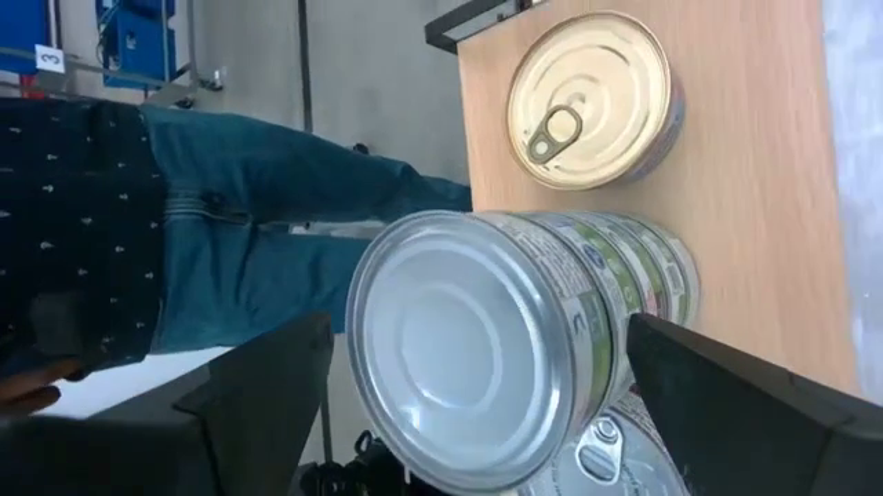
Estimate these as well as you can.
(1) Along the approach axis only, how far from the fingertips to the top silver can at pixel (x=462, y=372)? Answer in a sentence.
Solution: Moving straight along its axis, the tool tip reaches the level of the top silver can at pixel (x=462, y=372) after 9mm.
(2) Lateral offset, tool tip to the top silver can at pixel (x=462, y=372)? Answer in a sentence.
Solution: The lateral offset of the top silver can at pixel (x=462, y=372) from the gripper fingertips is 5mm left.
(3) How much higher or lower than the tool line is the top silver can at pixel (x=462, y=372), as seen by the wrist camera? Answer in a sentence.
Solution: Seen from the wrist camera, the top silver can at pixel (x=462, y=372) sits off the gripper axis vertically, at 20mm down.
